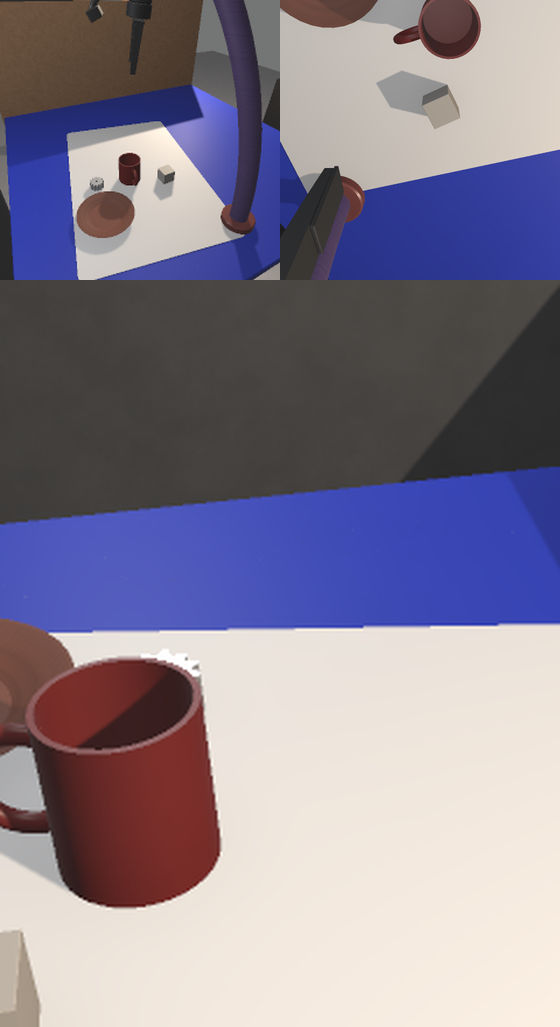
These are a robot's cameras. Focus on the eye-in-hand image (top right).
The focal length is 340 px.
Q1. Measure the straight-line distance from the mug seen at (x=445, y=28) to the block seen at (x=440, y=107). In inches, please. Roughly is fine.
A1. About 4 inches apart.

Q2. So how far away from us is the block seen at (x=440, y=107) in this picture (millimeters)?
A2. The depth is 479 millimeters.

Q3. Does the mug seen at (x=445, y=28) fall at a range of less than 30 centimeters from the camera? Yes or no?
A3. No

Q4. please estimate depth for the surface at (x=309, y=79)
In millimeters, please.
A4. The surface at (x=309, y=79) sits about 513 millimeters away.

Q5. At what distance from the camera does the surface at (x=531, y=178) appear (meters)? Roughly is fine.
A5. Looks like 0.58 meters.

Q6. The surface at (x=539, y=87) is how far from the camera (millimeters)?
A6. I'd say 501 millimeters.

